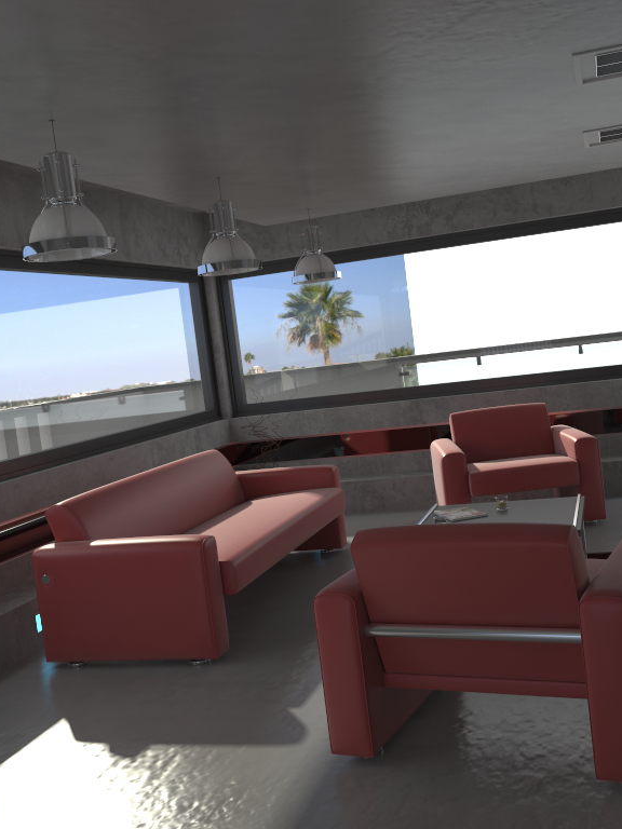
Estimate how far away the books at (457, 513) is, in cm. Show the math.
Endpoints: (433, 519), (487, 513)
Actual span ≈ 33.6 cm
Apparent span = √((487 - 433)² + (519 - 513)²) = 54 px
Focal length ≈ 960 px
Distance = focal length · actual span / apparent span = 960 · 33.6 / 54 = 597.3 cm
